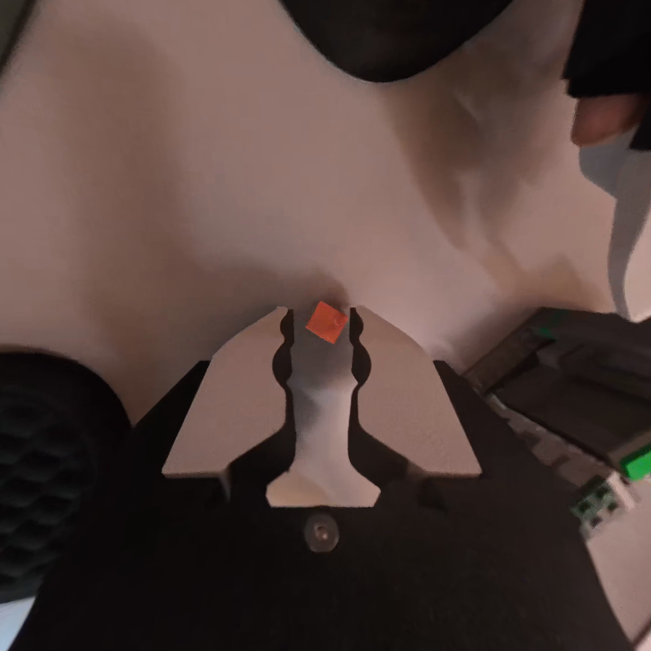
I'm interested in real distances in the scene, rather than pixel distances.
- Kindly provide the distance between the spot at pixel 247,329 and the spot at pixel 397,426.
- 6.4 cm.
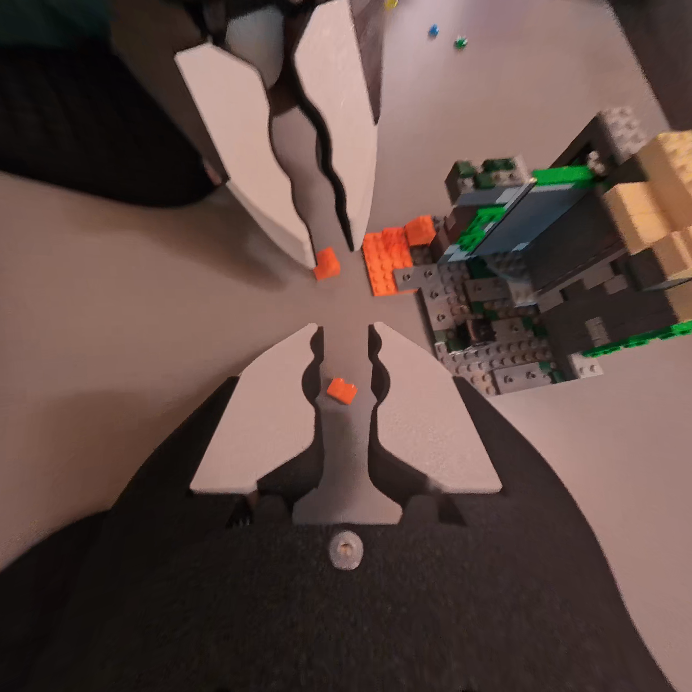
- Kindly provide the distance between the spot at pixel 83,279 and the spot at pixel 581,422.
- 33.5 cm.
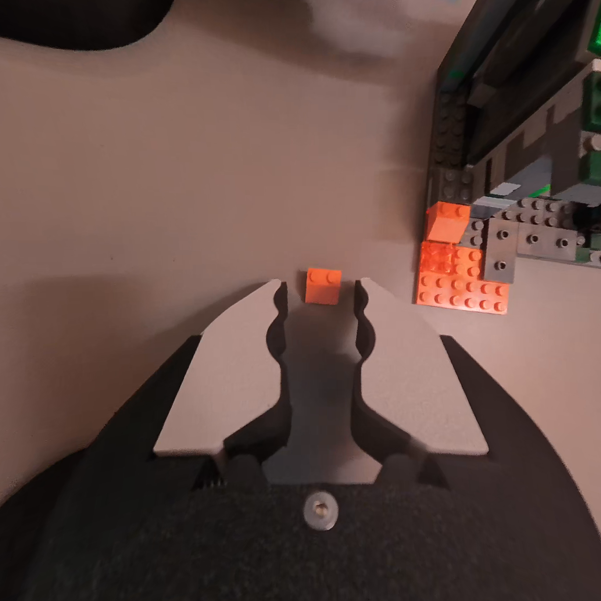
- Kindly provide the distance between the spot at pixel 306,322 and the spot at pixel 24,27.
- 18.7 cm.
